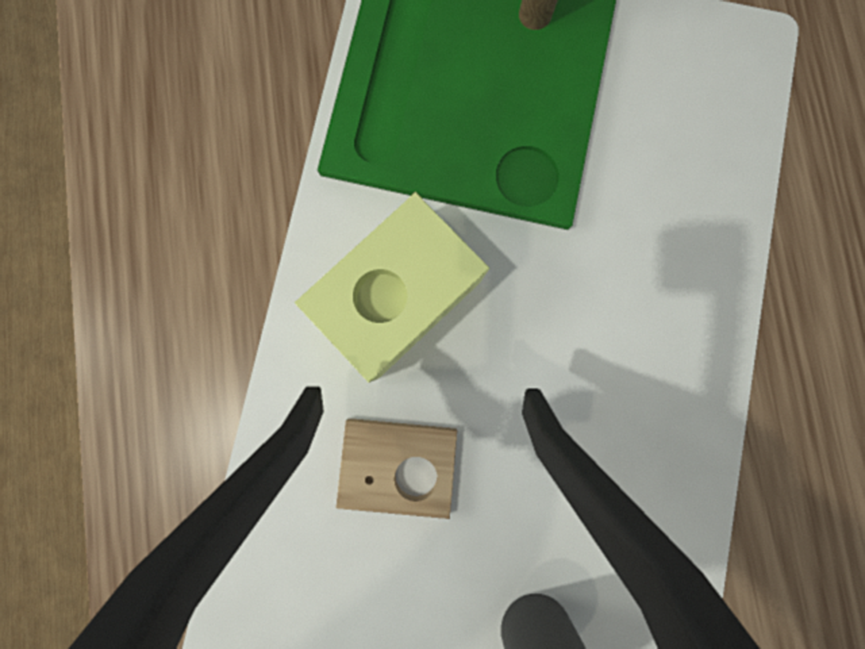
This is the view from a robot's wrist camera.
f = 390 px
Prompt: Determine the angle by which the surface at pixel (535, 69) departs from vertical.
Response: 90 deg

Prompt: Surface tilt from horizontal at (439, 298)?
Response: 0 deg

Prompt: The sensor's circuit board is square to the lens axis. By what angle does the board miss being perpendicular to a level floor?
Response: 85 deg

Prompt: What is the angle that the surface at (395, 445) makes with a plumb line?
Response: 90 deg

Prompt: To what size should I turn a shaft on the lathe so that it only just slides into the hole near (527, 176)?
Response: 4 centimeters

